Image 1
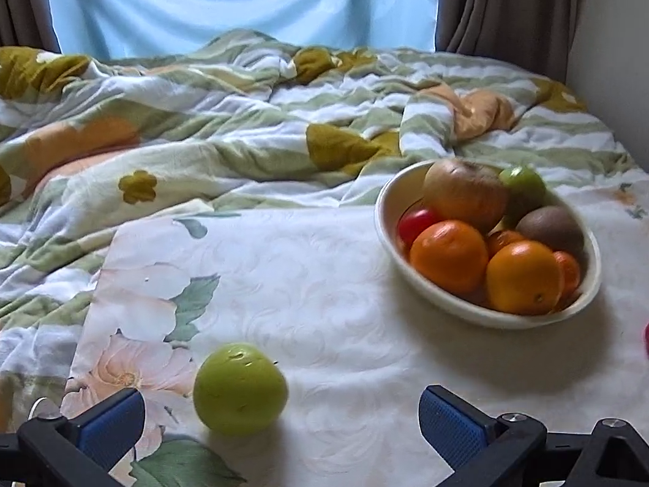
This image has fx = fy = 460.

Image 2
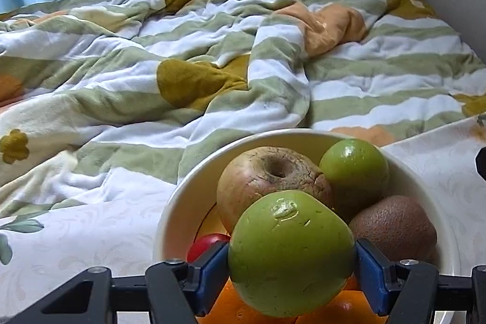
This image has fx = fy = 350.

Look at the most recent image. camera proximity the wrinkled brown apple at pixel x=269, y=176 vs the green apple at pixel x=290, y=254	green apple
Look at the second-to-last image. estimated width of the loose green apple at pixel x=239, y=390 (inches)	2.1
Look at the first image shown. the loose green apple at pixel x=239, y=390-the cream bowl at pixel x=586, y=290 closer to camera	loose green apple
